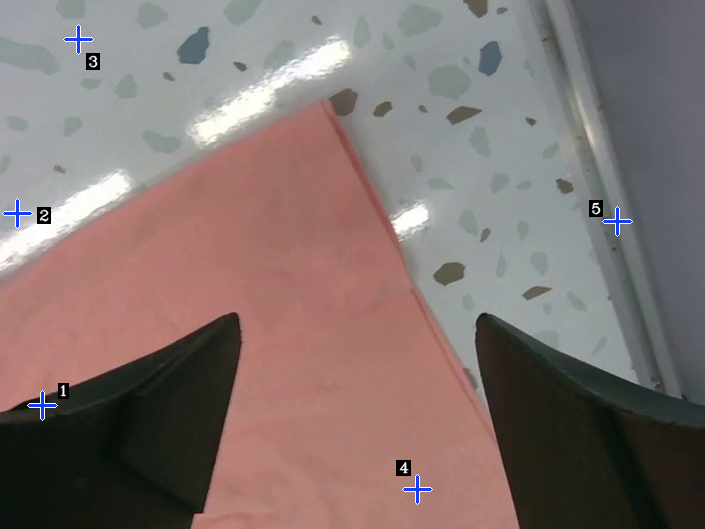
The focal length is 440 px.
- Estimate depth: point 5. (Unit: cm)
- ~28.0 cm
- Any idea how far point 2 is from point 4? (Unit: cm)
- ~30.7 cm
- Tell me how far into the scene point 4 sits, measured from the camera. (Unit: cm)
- ~32.0 cm
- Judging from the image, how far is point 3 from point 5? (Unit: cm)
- ~31.6 cm
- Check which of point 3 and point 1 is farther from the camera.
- point 3
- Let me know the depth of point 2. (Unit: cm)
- ~21.8 cm
